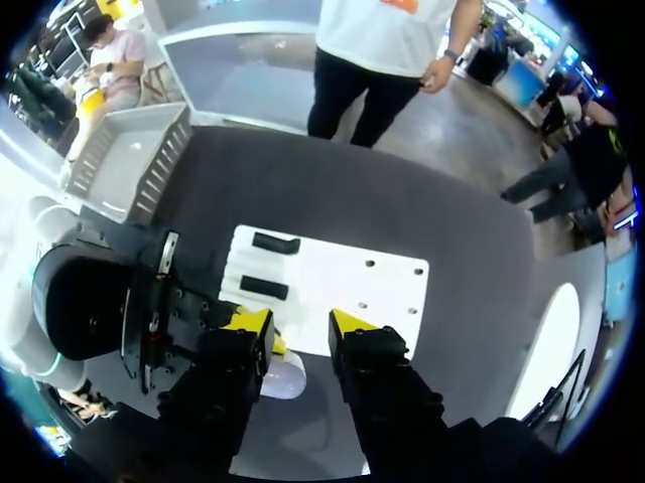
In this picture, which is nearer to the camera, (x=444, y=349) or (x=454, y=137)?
(x=444, y=349)

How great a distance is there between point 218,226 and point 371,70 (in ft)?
1.920

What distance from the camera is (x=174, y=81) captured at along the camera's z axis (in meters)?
1.323

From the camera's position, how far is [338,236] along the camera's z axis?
0.305 meters

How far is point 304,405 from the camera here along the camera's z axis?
0.795 ft

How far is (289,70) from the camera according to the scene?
132.7cm

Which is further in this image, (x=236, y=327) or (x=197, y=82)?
(x=197, y=82)

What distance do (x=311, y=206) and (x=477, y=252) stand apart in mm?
312

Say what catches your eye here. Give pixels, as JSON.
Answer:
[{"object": "case", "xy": [284, 381]}]

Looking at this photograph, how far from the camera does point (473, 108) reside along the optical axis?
4.463ft

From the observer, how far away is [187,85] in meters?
1.005

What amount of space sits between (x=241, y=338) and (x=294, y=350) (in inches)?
8.57

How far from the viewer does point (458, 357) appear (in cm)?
25.6

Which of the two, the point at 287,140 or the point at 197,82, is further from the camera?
the point at 197,82

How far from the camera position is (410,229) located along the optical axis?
311 mm

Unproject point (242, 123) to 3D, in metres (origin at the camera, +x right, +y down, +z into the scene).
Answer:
(-0.440, -0.728, 1.205)

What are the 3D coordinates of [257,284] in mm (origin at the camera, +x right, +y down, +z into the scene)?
(-66, 62, 258)

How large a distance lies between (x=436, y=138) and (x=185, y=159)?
1.541 meters
